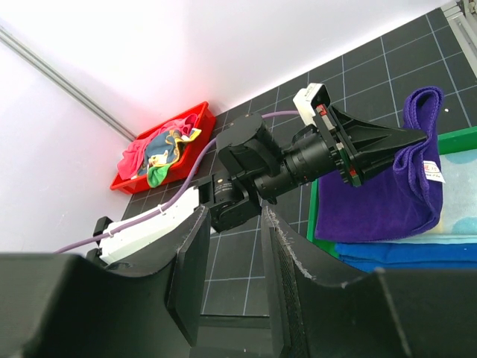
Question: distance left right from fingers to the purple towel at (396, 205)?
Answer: 23.3 cm to the right

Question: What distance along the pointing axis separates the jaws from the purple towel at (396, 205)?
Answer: 16.2 cm

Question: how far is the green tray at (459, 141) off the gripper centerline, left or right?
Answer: 32.7 cm to the right

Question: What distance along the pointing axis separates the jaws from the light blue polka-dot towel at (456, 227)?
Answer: 11.5 cm

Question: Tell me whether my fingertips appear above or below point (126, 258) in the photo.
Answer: above

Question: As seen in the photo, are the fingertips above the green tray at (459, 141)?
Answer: no

